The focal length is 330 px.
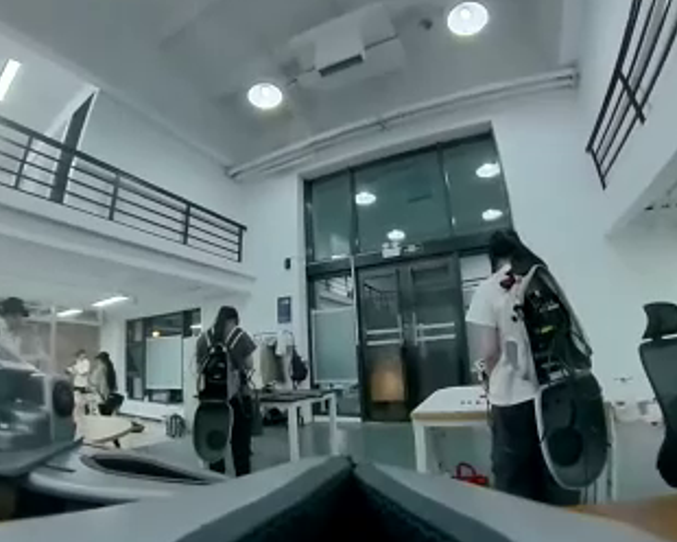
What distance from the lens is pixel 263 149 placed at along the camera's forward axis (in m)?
5.99

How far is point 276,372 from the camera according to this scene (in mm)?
4860

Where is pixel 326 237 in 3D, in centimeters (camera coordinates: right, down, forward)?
(-20.9, -58.2, 568.6)

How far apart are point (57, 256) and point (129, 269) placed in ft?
3.12

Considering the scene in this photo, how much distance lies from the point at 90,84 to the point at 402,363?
6.27m

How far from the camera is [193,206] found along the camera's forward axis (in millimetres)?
5064

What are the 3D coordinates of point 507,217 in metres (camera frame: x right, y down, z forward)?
(2.401, -0.800, 4.387)

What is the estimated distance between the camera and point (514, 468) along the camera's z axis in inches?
43.26

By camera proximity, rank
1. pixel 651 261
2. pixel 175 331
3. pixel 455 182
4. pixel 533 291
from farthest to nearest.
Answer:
pixel 175 331 → pixel 455 182 → pixel 651 261 → pixel 533 291

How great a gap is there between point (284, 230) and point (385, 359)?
2.77 meters

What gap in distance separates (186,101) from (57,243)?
10.591ft

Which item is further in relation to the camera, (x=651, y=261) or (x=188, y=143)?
(x=188, y=143)

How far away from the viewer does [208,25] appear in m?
3.97

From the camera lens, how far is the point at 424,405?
1.75 meters

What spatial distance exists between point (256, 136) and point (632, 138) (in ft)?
19.23

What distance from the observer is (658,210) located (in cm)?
326.2

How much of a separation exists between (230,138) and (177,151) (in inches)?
44.74

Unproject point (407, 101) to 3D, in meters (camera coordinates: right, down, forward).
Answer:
(1.063, -2.724, 4.983)

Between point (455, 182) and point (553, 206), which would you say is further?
point (455, 182)

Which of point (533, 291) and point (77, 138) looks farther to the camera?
point (77, 138)

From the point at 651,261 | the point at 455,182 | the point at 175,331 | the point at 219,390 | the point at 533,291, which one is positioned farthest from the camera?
the point at 175,331

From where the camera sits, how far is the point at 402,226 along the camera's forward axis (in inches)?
201.10

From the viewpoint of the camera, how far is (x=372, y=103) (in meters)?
5.13
